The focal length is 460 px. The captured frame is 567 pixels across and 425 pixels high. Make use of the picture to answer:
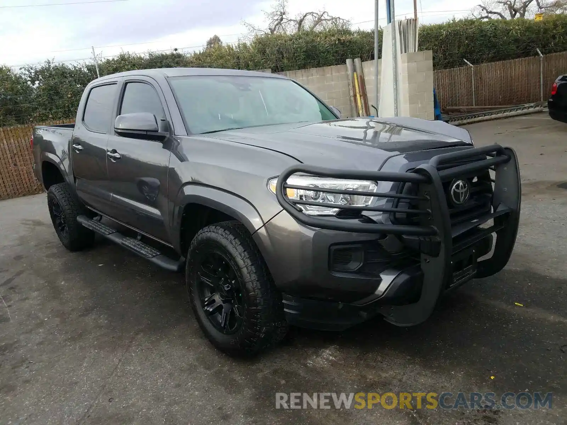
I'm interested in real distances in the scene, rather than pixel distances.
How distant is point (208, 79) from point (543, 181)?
201 inches

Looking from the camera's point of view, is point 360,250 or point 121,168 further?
point 121,168

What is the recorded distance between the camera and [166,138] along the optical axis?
3.23m

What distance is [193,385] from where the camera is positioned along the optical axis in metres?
2.64

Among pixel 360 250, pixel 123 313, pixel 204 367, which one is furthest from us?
pixel 123 313

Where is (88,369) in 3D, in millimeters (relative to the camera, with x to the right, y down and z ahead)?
(-1225, 987, 2900)

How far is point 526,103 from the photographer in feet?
51.8

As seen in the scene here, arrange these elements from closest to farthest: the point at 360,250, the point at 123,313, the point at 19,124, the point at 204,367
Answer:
the point at 360,250
the point at 204,367
the point at 123,313
the point at 19,124

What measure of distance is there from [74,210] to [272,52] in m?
10.1

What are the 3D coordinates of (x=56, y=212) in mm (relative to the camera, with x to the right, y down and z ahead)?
(-2647, -2, 5387)

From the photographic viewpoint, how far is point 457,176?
7.82 feet

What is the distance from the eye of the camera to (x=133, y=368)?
2865mm

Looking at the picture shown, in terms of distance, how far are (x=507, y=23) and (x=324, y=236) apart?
1778 cm

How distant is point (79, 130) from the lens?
15.2ft

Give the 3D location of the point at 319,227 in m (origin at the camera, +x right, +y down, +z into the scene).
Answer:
(0.17, 0.07, 2.18)

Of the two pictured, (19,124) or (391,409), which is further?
(19,124)

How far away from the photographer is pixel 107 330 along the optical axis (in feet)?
11.3

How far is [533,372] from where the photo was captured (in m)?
2.48

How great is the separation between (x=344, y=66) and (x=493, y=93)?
618cm

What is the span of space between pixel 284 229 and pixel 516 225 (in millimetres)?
1444

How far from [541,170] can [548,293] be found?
14.7 ft

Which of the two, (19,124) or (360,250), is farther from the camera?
(19,124)

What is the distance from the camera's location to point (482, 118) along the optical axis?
46.5 ft
